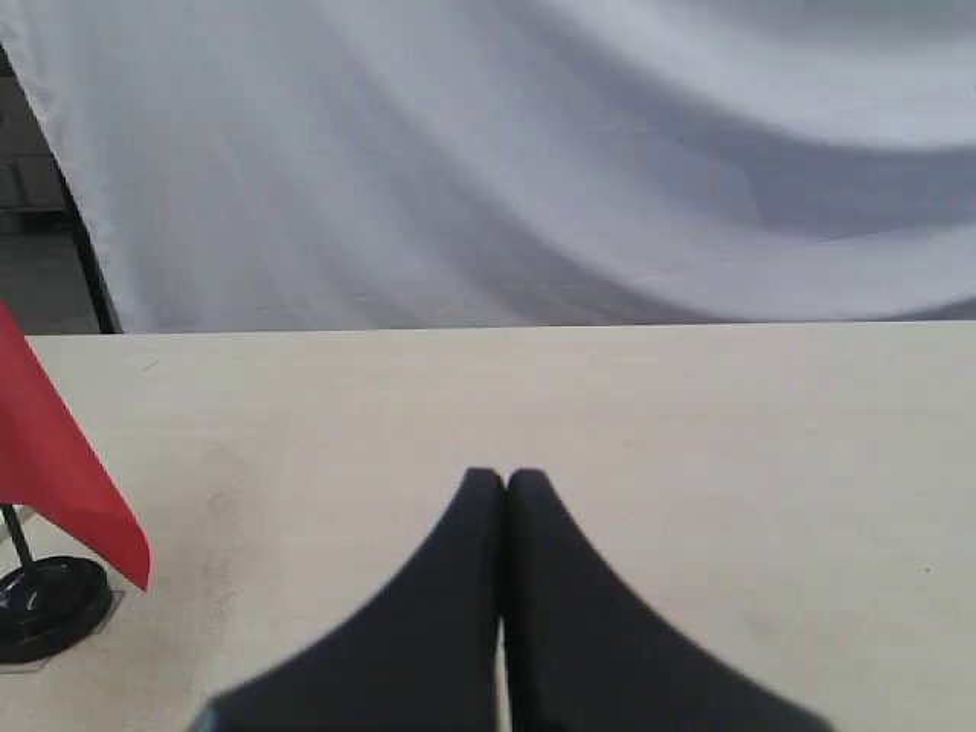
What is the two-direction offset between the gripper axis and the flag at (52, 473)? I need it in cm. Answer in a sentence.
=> Aligning the claw with the flag at (52, 473) in the end effector's frame takes 18.1 cm left and 9.1 cm down.
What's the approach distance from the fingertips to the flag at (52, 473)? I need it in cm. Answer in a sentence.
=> The approach-axis offset between the TCP and the flag at (52, 473) is 17.9 cm.
